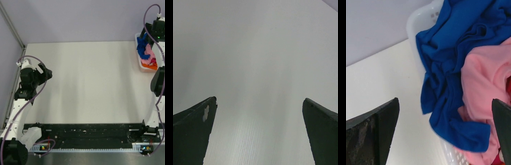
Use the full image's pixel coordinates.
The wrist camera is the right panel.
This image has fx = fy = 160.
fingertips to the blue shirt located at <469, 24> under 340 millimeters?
Yes
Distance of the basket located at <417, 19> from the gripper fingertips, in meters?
0.201 meters
